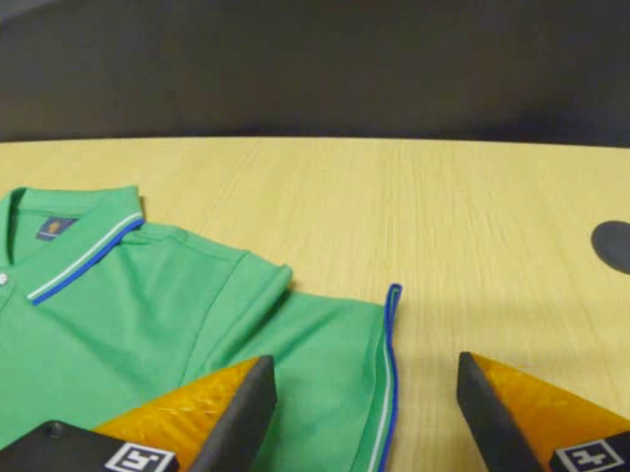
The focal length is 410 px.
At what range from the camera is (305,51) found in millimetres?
287

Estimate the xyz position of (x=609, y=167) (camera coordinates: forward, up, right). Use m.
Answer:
(0.271, 0.060, 0.253)

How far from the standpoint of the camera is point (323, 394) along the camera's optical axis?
0.535 feet

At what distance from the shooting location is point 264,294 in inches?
8.13

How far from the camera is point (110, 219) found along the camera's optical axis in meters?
0.260

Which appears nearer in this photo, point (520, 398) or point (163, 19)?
point (520, 398)

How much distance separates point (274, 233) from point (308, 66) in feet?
0.533

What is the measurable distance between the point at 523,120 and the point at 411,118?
4.06 inches

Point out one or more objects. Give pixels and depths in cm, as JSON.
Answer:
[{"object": "wooden table", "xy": [484, 205], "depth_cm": 25.3}, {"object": "green polo shirt", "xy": [87, 316], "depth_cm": 20.1}]

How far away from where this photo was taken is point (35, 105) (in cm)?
36.7

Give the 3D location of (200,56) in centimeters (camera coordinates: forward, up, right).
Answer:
(30.5, 17.3, -10.5)

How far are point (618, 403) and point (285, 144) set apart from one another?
1.072 feet

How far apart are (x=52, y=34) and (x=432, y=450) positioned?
491 millimetres

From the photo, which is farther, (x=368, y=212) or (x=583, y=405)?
(x=368, y=212)

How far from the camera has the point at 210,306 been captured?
0.208 meters

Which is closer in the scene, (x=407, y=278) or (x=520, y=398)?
(x=520, y=398)

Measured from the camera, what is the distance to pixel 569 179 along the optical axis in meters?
0.265

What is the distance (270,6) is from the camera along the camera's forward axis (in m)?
0.260
